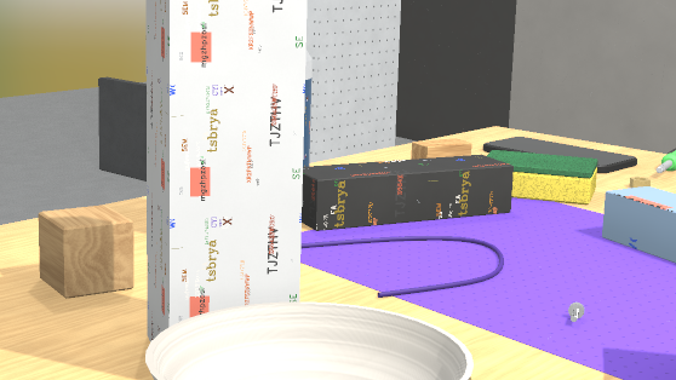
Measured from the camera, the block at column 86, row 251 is 747mm away.
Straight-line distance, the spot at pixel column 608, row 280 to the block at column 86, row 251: 344mm.
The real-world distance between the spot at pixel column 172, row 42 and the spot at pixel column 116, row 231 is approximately 210mm.
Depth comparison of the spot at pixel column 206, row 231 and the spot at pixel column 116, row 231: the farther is the spot at pixel column 116, row 231.
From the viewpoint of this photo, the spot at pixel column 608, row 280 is 822mm away.
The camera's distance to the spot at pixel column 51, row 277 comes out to 763mm.
